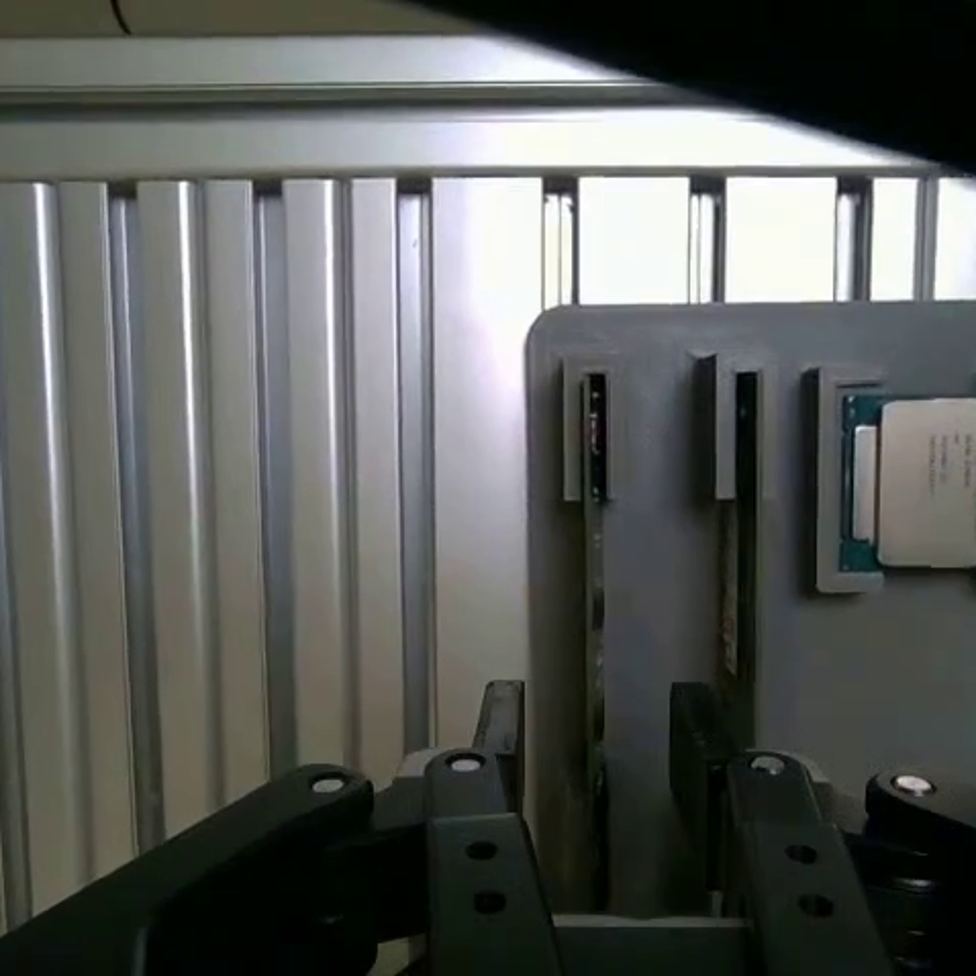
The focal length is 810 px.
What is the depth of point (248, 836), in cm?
8.9
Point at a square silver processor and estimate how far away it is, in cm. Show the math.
Pixel: (954, 454)
Edges: (954, 399), (954, 566)
Size in the image = 566 - 399 = 167 px
Real size: about 4.2 cm
Depth = focal length * real size / size in the image = 810 * 4.2 / 167 = 20.4 cm
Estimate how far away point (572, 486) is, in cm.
19.4
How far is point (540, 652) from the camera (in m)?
0.223
